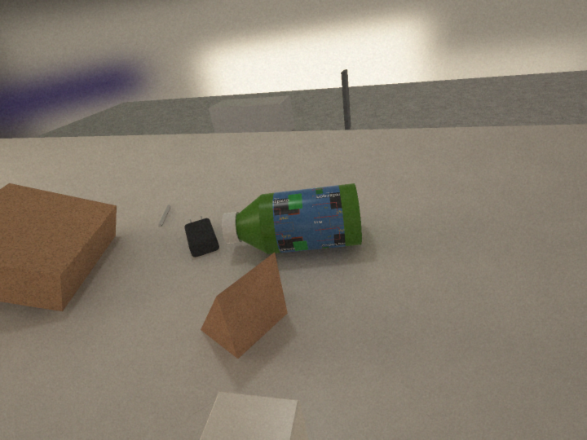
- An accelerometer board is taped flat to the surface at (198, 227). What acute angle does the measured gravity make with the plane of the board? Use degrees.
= 90
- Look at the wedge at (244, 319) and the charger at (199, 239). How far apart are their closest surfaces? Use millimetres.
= 78
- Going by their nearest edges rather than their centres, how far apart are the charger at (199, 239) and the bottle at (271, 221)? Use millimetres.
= 16
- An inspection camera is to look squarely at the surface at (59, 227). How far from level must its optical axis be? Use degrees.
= 66
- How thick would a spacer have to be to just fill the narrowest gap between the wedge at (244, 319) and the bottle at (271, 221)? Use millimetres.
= 40
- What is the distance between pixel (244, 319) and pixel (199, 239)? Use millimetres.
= 141
